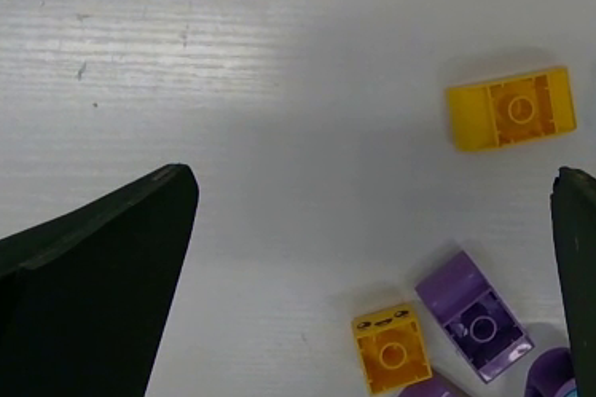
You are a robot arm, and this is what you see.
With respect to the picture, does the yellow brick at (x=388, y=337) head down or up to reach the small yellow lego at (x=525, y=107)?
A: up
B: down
A
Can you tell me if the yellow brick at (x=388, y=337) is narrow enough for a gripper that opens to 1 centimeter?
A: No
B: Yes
A
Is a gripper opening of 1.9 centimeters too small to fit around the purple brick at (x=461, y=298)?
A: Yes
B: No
A
